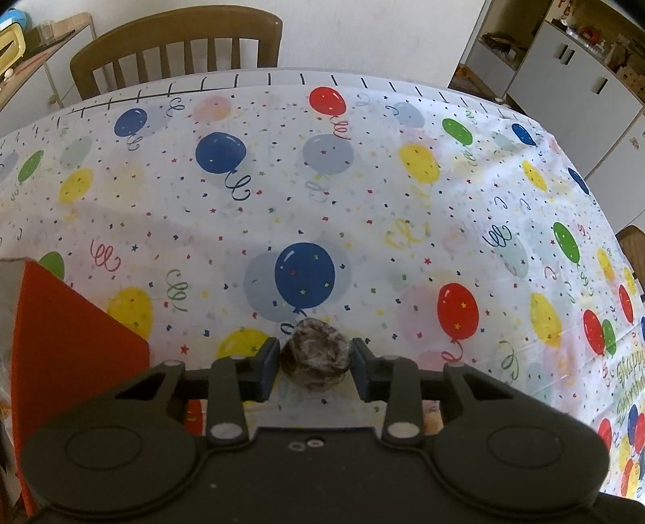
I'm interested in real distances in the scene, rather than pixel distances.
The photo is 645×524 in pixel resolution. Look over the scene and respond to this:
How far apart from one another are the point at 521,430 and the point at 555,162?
446 millimetres

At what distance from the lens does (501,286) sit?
7.97 inches

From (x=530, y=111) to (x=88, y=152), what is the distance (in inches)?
96.22

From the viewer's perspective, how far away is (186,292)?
172 mm

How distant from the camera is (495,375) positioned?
0.171m

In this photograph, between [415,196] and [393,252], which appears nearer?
[393,252]

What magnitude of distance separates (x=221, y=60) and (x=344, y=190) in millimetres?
517

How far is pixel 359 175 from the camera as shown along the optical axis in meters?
0.231

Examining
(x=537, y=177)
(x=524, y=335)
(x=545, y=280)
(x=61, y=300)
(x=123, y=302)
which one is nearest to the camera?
(x=61, y=300)

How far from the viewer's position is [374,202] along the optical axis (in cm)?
22.0

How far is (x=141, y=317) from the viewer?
16.1 cm

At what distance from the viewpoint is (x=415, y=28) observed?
27.74 inches

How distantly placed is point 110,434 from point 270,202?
182 millimetres

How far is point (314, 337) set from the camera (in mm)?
142

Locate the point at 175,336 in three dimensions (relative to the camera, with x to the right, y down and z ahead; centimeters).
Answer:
(-8.3, 3.6, 15.9)

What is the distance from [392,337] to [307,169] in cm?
14.0

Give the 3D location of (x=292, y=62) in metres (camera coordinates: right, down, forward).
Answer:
(-0.079, -0.690, 0.801)

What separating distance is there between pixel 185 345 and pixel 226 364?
7.7 cm

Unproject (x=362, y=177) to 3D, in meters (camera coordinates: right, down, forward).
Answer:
(0.036, -0.078, 0.230)

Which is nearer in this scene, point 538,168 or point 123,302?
point 123,302

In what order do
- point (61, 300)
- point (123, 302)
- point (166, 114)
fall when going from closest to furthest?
1. point (61, 300)
2. point (123, 302)
3. point (166, 114)

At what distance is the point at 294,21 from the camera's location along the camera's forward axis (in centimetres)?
66.3

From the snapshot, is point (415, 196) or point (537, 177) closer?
point (415, 196)
